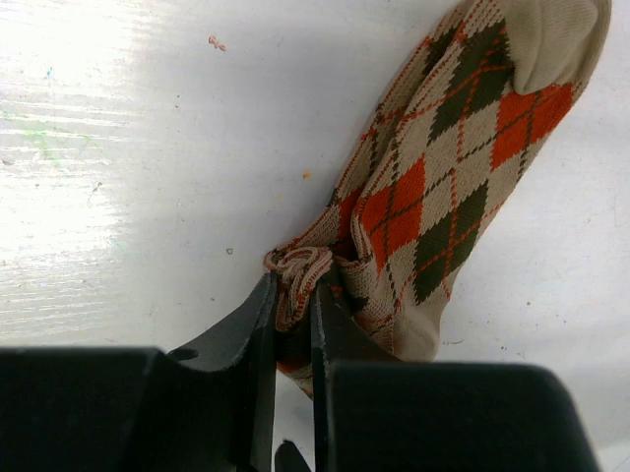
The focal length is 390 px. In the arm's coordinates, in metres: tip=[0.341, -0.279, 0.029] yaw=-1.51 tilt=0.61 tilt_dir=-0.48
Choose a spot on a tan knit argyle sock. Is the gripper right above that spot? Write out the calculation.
Tan knit argyle sock: at (463, 122)
Going straight down, the gripper lands at: (298, 284)
Offset right in the image ≈ 0.071 m
Offset up in the image ≈ 0.059 m
Image right, in the arm's axes = (cos(yaw), sin(yaw)) = (cos(-1.51), sin(-1.51)) = (0.061, -0.998)
Image up, in the arm's axes = (-sin(yaw), cos(yaw)) = (0.998, 0.061)
Move = offset right × image right + offset up × image up = 0.071 × (0.061, -0.998) + 0.059 × (0.998, 0.061) = (0.063, -0.067) m
Target = tip + move = (0.341, -0.279) + (0.063, -0.067) = (0.404, -0.346) m
Distance to move = √(0.063² + (-0.067)²) = 0.092 m
Lined up (within 0.02 m)? 0.092 ≥ 0.02, so no
